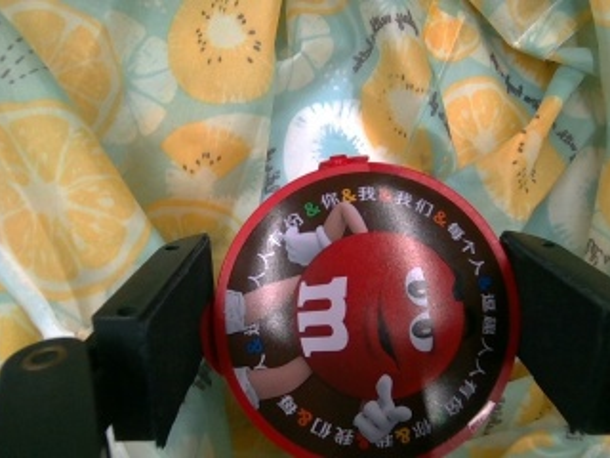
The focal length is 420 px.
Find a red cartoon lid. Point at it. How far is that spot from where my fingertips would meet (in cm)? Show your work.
Where the fingertips would meet: pixel (352, 252), depth ≈ 11.2 cm
Red cartoon lid: pixel (363, 333), depth ≈ 8.4 cm
Ahead = object depth - fingertip depth = 8.4 - 11.2 = -2.8 cm
Right of the fingertips ≈ 0.0 cm
Down from the fingertips ≈ 1.5 cm
Distance = sqrt(ahead^2 + right^2 + down^2) = sqrt((-2.8)^2 + 0.0^2 + 1.5^2) = 3.2 cm
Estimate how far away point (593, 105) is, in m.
0.159
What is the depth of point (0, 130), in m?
0.104
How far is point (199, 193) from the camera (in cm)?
14.4
